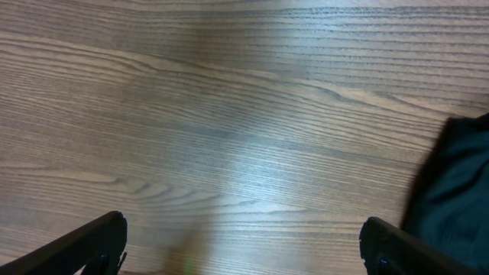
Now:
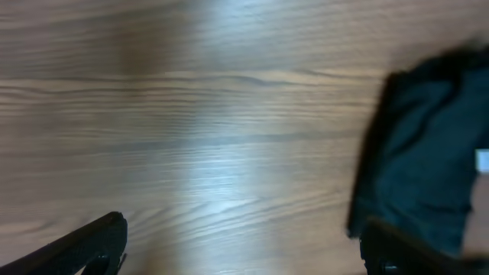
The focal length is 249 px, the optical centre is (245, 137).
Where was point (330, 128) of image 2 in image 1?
[396, 157]
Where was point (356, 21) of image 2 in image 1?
[452, 55]
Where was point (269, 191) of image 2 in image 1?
[318, 204]
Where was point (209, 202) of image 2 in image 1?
[258, 200]
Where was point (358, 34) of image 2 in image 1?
[451, 69]
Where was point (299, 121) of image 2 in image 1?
[366, 142]
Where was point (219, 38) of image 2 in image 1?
[311, 49]
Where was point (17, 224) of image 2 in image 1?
[95, 175]
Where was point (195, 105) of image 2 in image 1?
[272, 105]
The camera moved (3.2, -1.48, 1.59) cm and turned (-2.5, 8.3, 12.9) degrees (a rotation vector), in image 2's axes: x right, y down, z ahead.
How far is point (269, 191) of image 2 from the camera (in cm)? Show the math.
Match in image 1: (318, 204)
Lens distortion: small
Without the rotation = (318, 204) rotated by (2.5, -8.3, -12.9) degrees = (291, 177)
Disparity in x = 291 − 269 = 22 px
Pixels from centre = 291 − 245 = 46 px
Depth = (focal length × move right − pixels from centre × move ahead) / disparity = (249 × 3.2 − 46 × 1.59) / 22 = (796.8 − 73.14) / 22 = 723.66 / 22 = 32.9 cm
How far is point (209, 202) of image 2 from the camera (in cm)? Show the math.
Match in image 1: (258, 200)
Lens distortion: small
Without the rotation = (258, 200) rotated by (2.5, -8.3, -12.9) degrees = (235, 188)
Disparity in x = 235 − 209 = 26 px
Pixels from centre = 235 − 245 = -10 px
Depth = (focal length × move right − pixels from centre × move ahead) / disparity = (249 × 3.2 − (-10) × 1.59) / 26 = (796.8 − (-15.9)) / 26 = 812.7 / 26 = 31.3 cm
